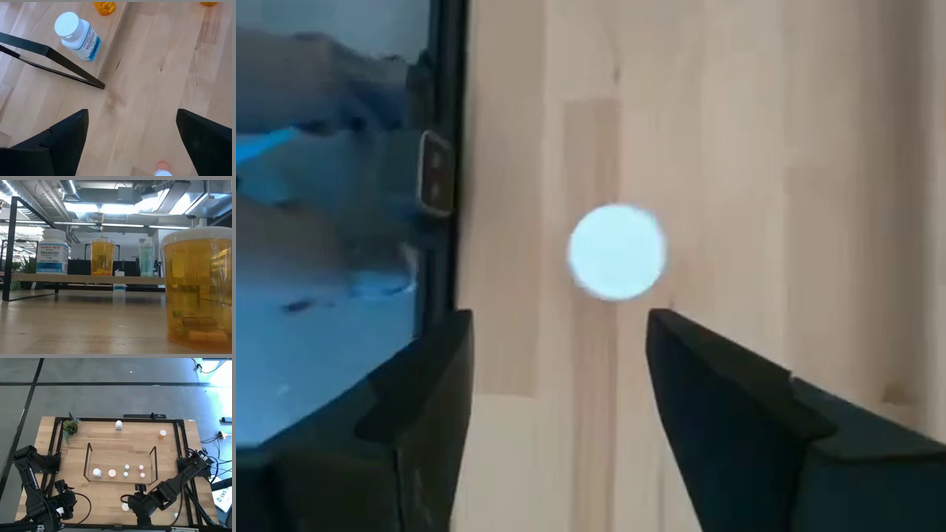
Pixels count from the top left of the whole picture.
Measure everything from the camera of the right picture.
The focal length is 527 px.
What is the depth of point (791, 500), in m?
0.065
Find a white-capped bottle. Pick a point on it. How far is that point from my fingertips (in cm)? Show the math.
Where the fingertips would meet: at (570, 326), depth ≈ 10.9 cm
White-capped bottle: at (617, 251), depth ≈ 24.7 cm
Forward = object depth - fingertip depth = 24.7 - 10.9 = 13.8 cm
Right of the fingertips ≈ 3.5 cm
Down from the fingertips ≈ -1.2 cm
Total distance = sqrt(forward^2 + right^2 + down^2) = sqrt(13.8^2 + 3.5^2 + (-1.2)^2) = 14.3 cm
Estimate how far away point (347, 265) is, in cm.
33.7
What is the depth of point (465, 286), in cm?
33.0
